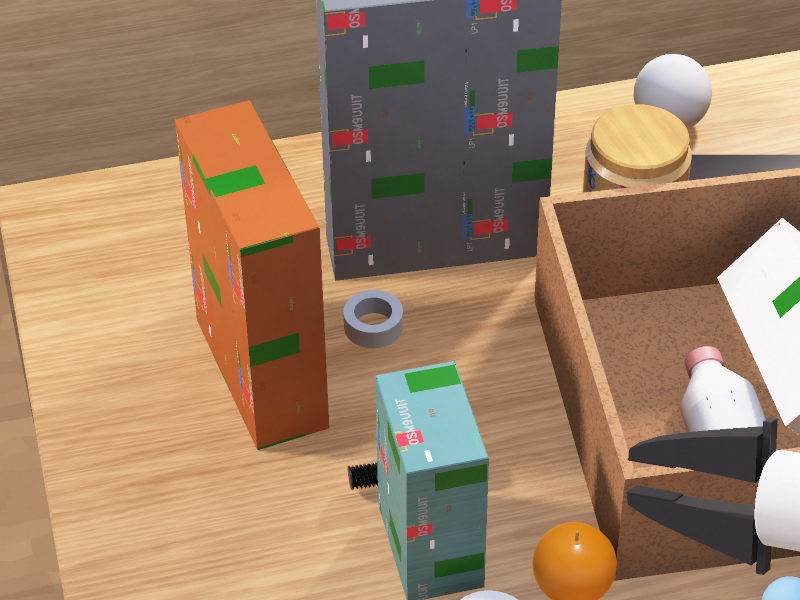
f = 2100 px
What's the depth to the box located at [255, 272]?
1.54 m.
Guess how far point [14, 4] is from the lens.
1.97 m.
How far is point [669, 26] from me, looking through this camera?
2.19 m.
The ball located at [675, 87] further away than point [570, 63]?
No.
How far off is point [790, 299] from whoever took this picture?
1.65 m.
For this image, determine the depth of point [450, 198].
1.77 m.
